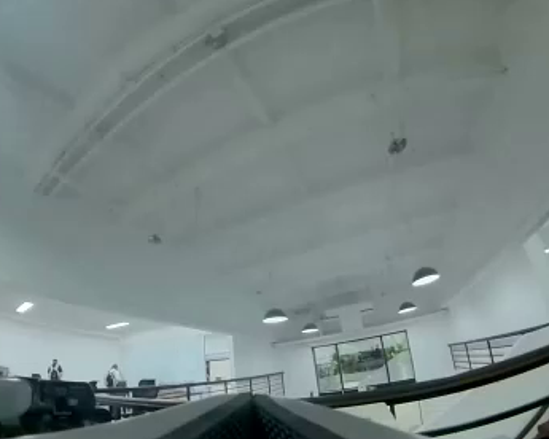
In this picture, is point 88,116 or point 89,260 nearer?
point 88,116

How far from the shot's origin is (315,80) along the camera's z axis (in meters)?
2.319

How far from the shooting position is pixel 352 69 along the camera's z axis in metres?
2.238

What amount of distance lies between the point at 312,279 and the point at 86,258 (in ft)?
13.371

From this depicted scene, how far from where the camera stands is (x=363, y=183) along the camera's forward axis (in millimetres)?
3364

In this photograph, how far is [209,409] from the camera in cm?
6.9

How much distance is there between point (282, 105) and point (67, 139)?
2210 millimetres

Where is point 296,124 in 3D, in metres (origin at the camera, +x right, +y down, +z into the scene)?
(0.247, -1.049, 2.684)

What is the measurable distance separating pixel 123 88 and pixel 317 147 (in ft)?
6.881

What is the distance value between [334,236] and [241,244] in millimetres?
1610

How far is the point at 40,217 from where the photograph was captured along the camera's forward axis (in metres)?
2.324

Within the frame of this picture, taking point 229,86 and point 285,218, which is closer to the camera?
point 229,86

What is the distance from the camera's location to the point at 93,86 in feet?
5.762

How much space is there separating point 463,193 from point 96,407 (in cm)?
496.8

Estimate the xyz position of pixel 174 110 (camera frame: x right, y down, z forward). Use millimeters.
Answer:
(-977, -1135, 2316)

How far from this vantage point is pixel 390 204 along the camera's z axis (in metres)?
3.631

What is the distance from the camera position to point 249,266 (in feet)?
14.693

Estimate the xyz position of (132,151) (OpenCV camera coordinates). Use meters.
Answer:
(-1.586, -0.839, 2.547)

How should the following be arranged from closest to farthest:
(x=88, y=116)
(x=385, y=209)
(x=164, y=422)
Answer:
(x=164, y=422) → (x=88, y=116) → (x=385, y=209)

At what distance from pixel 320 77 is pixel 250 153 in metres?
1.123

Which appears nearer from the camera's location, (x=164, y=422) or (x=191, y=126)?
(x=164, y=422)

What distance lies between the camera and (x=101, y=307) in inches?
104.75

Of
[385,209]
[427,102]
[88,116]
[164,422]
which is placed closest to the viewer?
[164,422]
